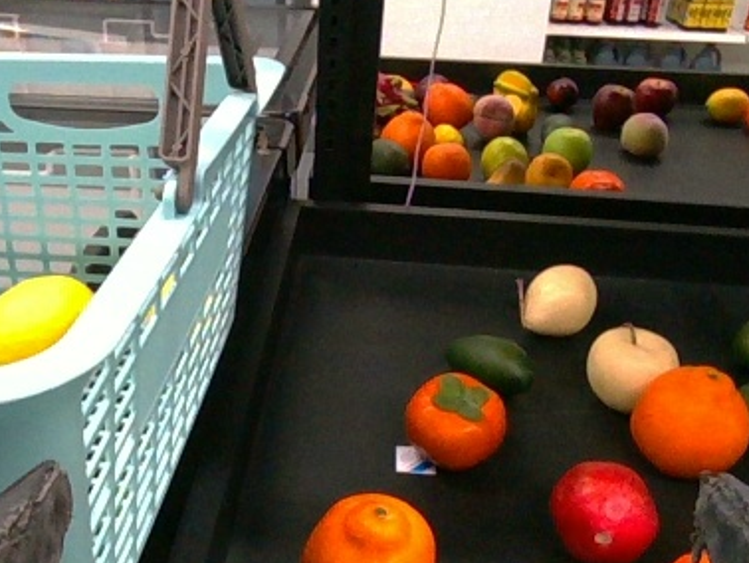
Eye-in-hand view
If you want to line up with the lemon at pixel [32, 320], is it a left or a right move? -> left
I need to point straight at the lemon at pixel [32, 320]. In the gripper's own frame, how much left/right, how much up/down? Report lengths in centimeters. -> 18 cm to the left, 16 cm down
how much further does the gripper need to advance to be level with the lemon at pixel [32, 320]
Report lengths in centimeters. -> 34 cm
